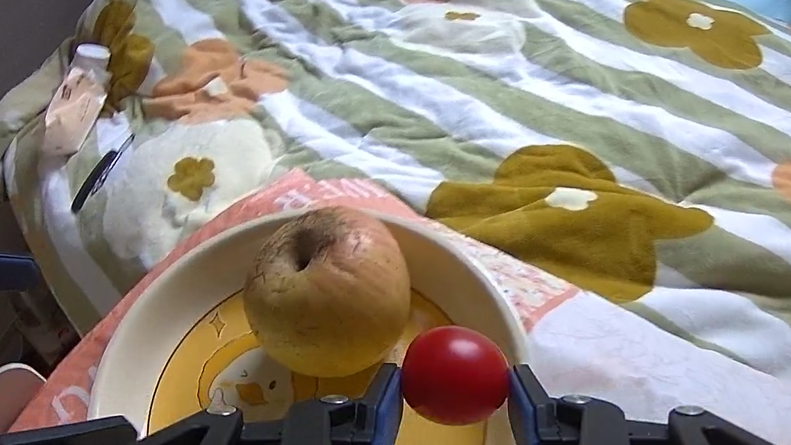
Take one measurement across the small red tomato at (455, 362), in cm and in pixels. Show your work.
Physical span ≈ 2.8 cm
Edge pixels: (455, 325), (455, 425)
Apparent span = 425 - 325 = 100 px
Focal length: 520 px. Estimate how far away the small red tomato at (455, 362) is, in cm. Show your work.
Distance = focal length × physical span / apparent span = 520 × 2.8 / 100 = 14.6 cm
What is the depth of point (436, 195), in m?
0.582
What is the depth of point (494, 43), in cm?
77.3
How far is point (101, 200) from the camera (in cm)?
59.9
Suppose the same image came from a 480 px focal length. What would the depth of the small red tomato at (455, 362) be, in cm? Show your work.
Distance = focal length × physical span / apparent span = 480 × 2.8 / 100 = 13.4 cm
